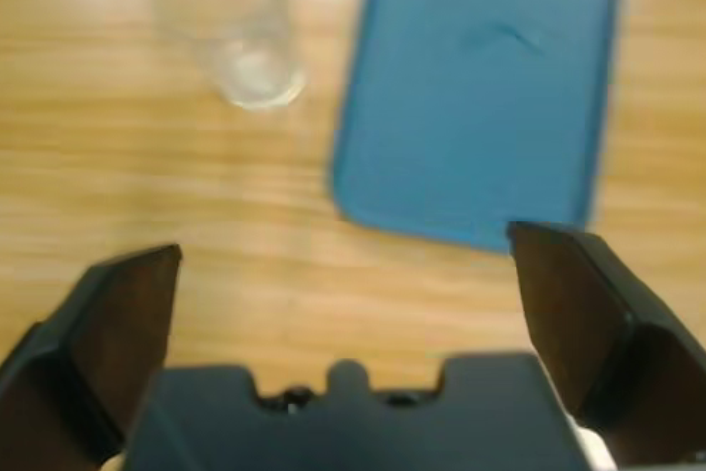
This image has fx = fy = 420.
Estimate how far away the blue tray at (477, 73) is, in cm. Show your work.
Real size ~ 17.3 cm
Edge pixels: (354, 57), (607, 96)
Size in the image = sqrt((607 - 354)**2 + (96 - 57)**2) = 256 px
Depth = focal length * real size / size in the image = 420 * 17.3 / 256 = 28.4 cm
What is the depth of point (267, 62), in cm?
31.4
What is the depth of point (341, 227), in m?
0.295
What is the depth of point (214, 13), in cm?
32.2
